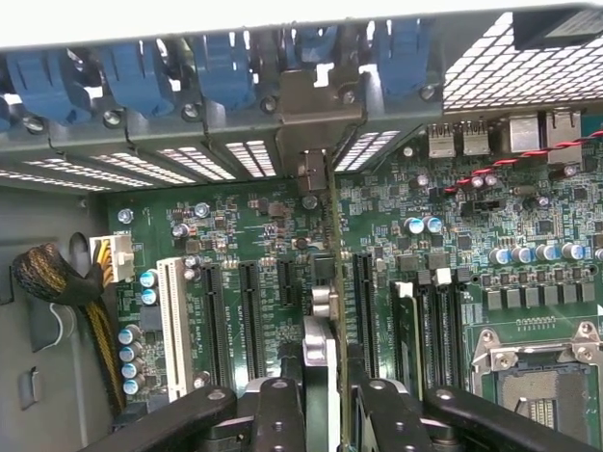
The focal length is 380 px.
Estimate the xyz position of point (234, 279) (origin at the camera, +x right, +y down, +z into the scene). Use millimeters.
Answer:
(-36, 29, 207)

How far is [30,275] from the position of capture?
137mm

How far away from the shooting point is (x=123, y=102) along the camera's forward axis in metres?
0.087

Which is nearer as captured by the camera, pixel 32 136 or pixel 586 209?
pixel 32 136

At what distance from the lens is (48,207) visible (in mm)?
168

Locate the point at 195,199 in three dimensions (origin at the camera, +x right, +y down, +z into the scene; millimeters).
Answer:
(-58, -15, 207)

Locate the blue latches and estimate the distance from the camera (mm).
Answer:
[220,67], 84 mm

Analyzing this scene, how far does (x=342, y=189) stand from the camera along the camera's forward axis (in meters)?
0.208

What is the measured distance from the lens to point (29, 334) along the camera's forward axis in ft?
0.495

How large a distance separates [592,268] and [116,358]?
0.266 m

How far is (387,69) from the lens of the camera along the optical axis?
0.088 m

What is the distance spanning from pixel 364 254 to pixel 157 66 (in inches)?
5.67

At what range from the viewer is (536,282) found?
208mm

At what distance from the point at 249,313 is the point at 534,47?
0.170m

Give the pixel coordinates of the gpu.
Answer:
(324, 323)

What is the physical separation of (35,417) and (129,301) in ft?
0.223

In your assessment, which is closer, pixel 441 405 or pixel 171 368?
pixel 441 405

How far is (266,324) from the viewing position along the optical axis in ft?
0.679

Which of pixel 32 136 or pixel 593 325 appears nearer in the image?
pixel 32 136
